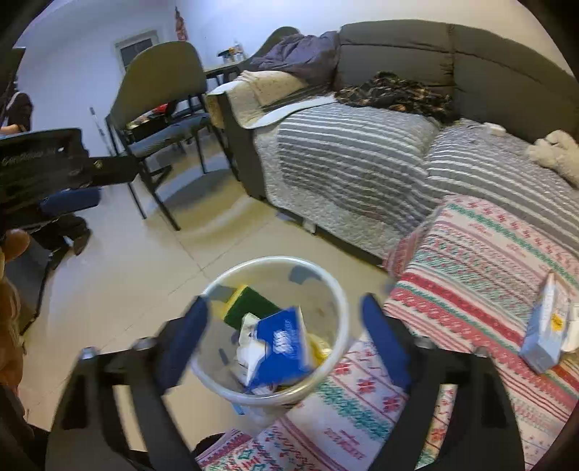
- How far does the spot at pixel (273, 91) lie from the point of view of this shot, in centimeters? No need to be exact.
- 68cm
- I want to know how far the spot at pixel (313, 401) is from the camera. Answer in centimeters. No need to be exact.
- 15cm
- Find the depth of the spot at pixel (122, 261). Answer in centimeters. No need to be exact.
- 87cm
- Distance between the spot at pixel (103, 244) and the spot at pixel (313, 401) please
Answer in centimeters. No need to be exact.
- 145cm
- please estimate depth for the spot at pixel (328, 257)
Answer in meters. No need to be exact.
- 0.67m
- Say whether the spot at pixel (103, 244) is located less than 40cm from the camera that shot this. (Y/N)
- N
